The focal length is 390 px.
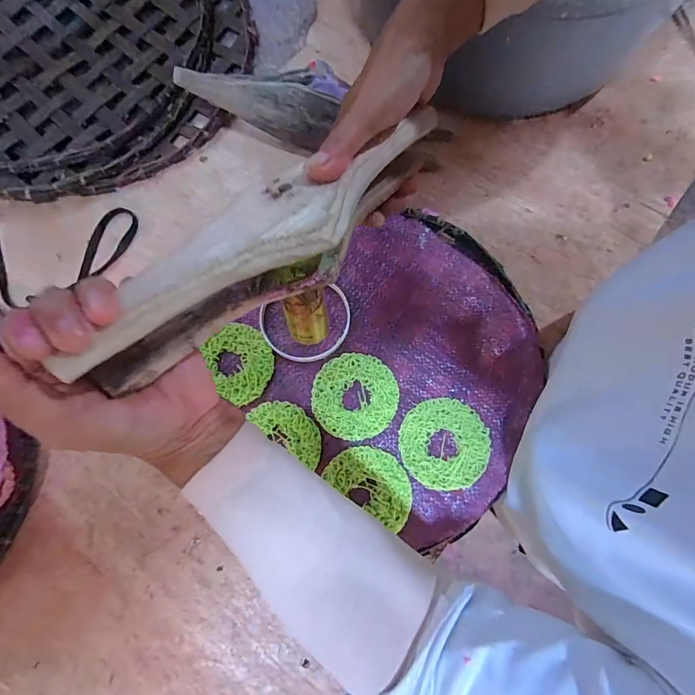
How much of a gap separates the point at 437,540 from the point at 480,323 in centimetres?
20.4

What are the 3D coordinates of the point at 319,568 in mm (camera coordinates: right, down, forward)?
(-16, 126, 222)

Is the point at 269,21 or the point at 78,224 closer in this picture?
the point at 78,224

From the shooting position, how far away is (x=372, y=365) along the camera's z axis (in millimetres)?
374

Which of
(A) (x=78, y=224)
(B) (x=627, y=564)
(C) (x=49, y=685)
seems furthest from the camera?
(A) (x=78, y=224)

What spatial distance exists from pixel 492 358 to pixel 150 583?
376 mm

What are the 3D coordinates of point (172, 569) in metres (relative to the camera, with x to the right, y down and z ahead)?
(-0.157, 0.199, 0.349)

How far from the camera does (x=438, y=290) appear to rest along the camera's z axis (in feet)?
1.310

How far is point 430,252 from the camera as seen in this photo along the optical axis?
407mm

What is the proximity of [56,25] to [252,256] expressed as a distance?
53.6 cm

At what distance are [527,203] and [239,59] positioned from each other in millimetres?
380

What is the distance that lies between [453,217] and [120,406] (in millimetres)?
368

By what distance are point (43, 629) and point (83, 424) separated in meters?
0.293

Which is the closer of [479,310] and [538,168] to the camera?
[479,310]

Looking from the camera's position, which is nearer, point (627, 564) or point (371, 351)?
point (627, 564)

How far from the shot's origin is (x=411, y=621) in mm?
228

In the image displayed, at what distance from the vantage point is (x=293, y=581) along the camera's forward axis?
22.0 cm

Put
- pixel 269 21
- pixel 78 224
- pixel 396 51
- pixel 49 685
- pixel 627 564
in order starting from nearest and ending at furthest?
pixel 627 564, pixel 396 51, pixel 49 685, pixel 78 224, pixel 269 21

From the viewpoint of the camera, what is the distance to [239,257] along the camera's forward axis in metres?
0.202

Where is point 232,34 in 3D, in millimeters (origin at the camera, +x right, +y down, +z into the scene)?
(-142, -388, 481)

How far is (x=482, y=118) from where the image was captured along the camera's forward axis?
0.450m

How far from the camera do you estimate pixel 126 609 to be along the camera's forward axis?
344 millimetres

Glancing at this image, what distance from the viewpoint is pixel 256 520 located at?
22.5 centimetres
